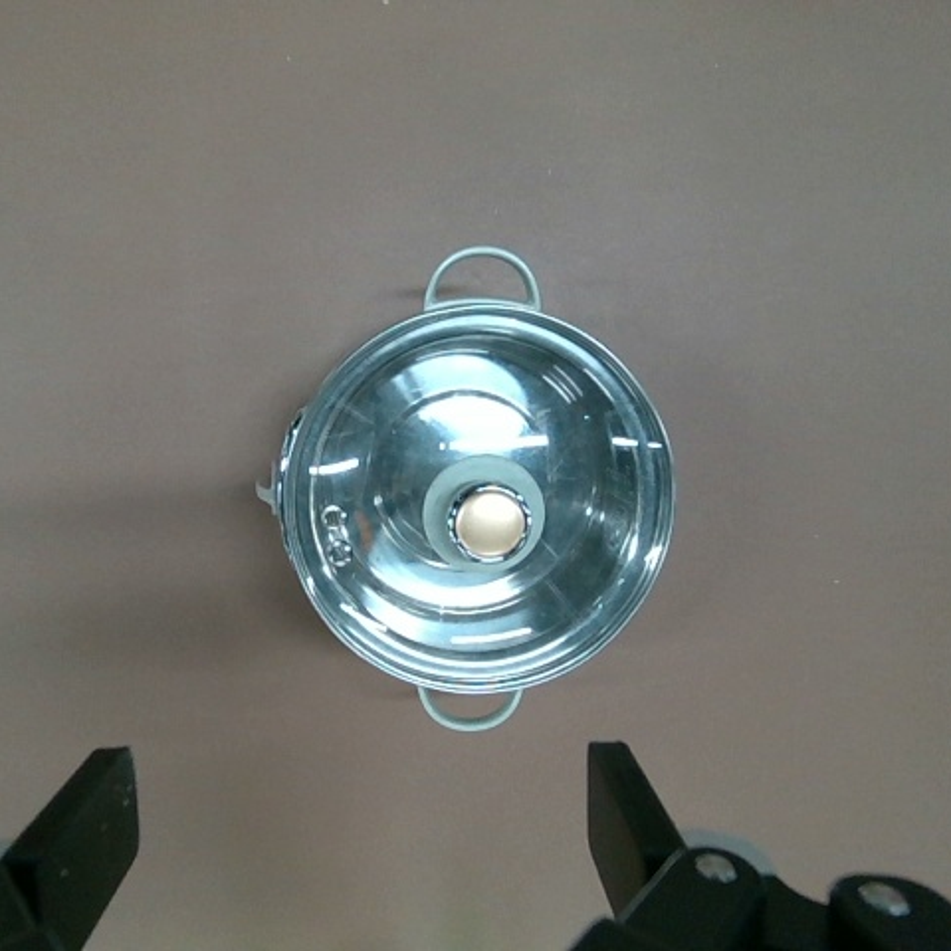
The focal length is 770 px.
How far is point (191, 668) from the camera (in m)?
0.615
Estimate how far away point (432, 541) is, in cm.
43.7
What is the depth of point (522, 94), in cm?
56.4
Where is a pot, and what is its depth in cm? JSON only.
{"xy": [468, 494], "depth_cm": 42.4}
